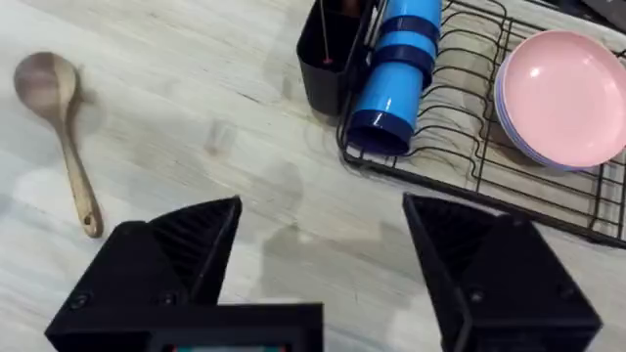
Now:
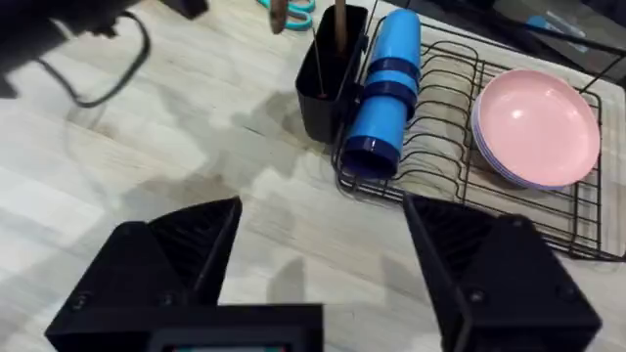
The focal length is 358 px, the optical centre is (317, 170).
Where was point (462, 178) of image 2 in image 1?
[478, 154]
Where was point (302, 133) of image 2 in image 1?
[304, 102]
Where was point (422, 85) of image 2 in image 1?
[440, 48]
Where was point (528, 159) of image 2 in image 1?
[554, 136]
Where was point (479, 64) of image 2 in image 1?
[507, 22]
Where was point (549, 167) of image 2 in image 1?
[576, 145]
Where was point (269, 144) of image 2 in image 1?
[267, 113]
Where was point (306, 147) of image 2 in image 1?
[308, 116]
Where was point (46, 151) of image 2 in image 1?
[19, 118]
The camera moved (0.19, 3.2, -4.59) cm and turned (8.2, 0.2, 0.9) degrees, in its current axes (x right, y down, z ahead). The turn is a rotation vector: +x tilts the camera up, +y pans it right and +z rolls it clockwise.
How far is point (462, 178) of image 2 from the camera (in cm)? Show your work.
In image 1: (478, 154)
Lens distortion: small
Without the rotation = (478, 154) rotated by (-8.2, -0.2, -0.9) degrees = (477, 203)
Disparity in y = 203 - 178 = 25 px
Pixels from centre = 203 - 170 = 33 px
Depth = (focal length * move down - pixels from centre * move ahead) / disparity = (358 * 3.2 - 33 * (-4.59)) / 25 = (1145.6 - (-151.47)) / 25 = 1297.07 / 25 = 51.9 cm
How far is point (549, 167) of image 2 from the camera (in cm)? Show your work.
In image 1: (576, 145)
Lens distortion: small
Without the rotation = (576, 145) rotated by (-8.2, -0.2, -0.9) degrees = (574, 192)
Disparity in x = 574 - 549 = 25 px
Pixels from centre = 574 - 317 = 257 px
Depth = (focal length * move right - pixels from centre * move ahead) / disparity = (358 * 0.19 - 257 * (-4.59)) / 25 = (68.02 - (-1179.63)) / 25 = 1247.65 / 25 = 49.9 cm
